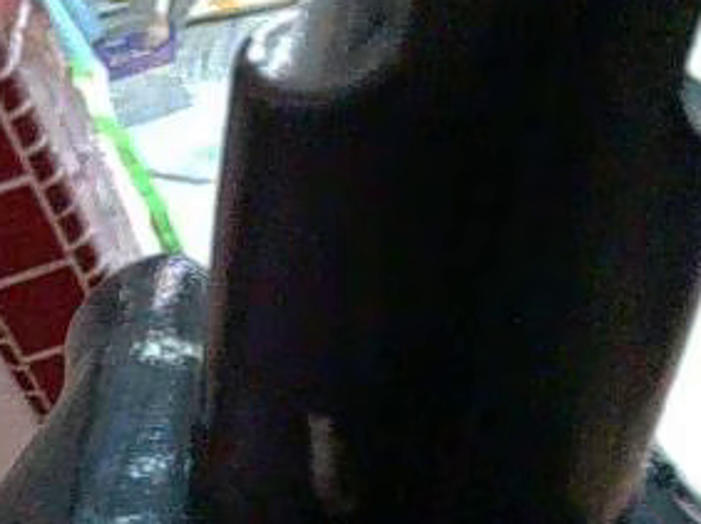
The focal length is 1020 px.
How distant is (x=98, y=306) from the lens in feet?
0.274

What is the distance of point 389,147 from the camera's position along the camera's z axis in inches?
2.20

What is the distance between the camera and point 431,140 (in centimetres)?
5.6

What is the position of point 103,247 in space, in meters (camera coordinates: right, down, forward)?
(-0.130, -0.008, 0.520)

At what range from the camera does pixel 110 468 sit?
6.2 centimetres

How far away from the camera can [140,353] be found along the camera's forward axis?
0.070 meters

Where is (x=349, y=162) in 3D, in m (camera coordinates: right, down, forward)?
(0.000, -0.006, 0.056)

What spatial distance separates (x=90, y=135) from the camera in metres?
0.613

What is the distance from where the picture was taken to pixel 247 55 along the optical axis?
0.060 meters

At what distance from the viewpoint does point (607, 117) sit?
2.21 inches

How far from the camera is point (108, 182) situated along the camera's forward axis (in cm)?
62.4

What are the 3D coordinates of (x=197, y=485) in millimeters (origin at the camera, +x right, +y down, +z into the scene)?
(-9, 13, 59)
